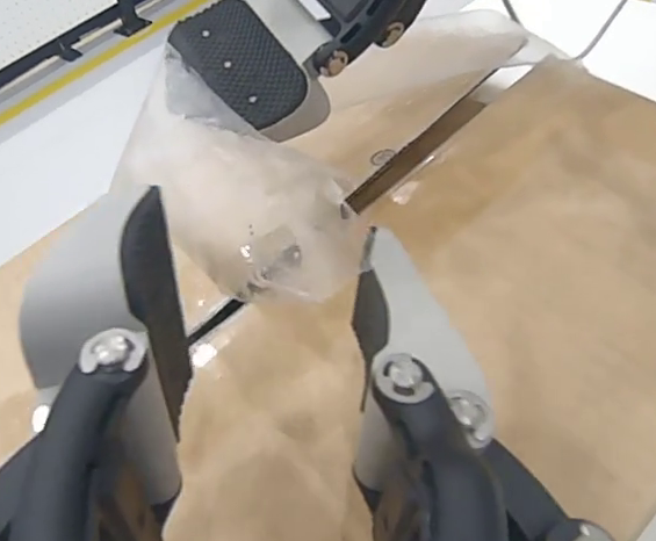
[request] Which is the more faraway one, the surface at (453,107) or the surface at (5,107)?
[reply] the surface at (5,107)
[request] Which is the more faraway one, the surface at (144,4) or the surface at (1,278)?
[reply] the surface at (144,4)
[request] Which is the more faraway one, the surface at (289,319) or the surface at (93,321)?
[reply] the surface at (289,319)
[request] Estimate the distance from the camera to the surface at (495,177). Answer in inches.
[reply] about 8.6 in
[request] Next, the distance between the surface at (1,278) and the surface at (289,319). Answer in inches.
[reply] about 5.5 in
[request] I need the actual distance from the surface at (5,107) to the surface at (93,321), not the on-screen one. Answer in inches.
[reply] about 94.3 in
